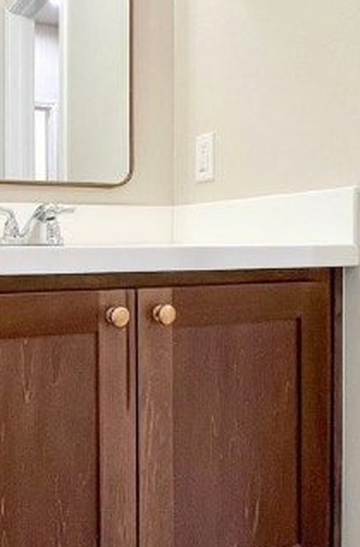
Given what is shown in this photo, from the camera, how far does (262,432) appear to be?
109cm

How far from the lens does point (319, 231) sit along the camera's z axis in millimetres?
1241

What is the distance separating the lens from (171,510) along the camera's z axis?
992 mm

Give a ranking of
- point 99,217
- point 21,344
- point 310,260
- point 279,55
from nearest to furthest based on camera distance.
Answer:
point 21,344, point 310,260, point 279,55, point 99,217

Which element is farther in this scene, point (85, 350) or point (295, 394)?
point (295, 394)

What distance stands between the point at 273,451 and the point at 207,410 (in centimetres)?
16

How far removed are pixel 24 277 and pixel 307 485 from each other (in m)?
0.63

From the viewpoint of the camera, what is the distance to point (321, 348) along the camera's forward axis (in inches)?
45.8

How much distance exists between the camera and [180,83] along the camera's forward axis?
1667 millimetres

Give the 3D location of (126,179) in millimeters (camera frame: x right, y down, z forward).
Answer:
(-141, -242, 1616)

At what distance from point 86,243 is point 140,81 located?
0.45 meters

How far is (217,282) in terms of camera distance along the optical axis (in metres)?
1.03

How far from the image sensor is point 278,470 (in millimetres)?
1114

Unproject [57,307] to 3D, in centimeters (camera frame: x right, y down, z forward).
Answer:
(-17, 5, 88)

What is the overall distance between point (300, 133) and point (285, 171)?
8cm

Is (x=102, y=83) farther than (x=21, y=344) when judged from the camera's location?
Yes

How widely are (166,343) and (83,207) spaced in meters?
0.67

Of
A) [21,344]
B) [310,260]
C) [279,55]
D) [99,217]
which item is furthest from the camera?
[99,217]

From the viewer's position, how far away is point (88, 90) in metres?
1.56

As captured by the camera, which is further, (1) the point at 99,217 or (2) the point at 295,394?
(1) the point at 99,217

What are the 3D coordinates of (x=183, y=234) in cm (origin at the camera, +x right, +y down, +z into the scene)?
(0, -10, 165)

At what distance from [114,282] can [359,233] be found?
481mm

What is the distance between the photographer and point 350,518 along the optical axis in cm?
120
